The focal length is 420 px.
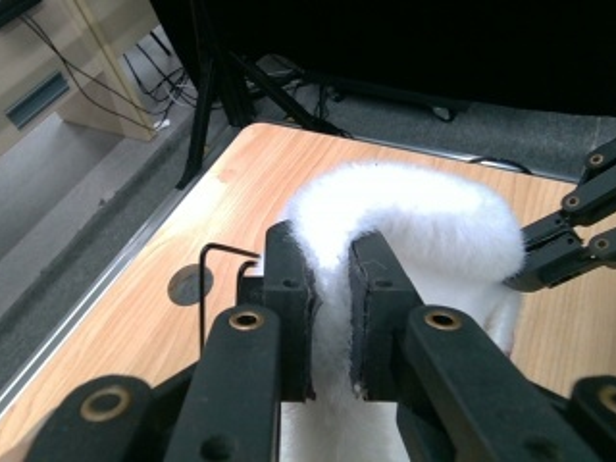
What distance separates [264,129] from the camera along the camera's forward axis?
558 mm

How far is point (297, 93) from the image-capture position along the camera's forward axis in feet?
5.46

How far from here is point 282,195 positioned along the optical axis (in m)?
0.48

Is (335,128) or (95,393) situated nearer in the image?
(95,393)

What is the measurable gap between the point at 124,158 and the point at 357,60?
0.93 m

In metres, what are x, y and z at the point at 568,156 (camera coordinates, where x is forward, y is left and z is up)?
(1.221, -0.728, 0.208)

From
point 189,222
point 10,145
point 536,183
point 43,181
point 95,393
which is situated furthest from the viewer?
point 43,181

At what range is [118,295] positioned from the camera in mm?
429

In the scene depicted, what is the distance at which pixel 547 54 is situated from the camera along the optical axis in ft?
3.60

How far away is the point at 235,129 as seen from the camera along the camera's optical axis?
154.5 centimetres

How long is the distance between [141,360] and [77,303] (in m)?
0.95

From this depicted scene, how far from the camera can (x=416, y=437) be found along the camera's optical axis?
69 mm

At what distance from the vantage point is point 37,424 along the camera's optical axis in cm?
35.7

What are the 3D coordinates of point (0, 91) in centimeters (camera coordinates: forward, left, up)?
(109.9, 85.8, 39.1)

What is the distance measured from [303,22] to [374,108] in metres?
0.38

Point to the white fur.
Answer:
(428,210)

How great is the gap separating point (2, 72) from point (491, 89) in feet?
4.53

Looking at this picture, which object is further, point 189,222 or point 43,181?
point 43,181
